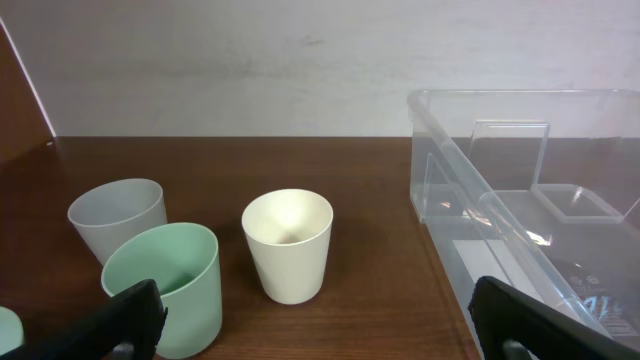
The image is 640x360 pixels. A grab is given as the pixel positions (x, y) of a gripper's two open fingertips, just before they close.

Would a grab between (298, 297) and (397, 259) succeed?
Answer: No

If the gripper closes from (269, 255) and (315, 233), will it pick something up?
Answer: No

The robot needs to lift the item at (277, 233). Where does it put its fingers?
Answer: [[238, 246], [340, 235]]

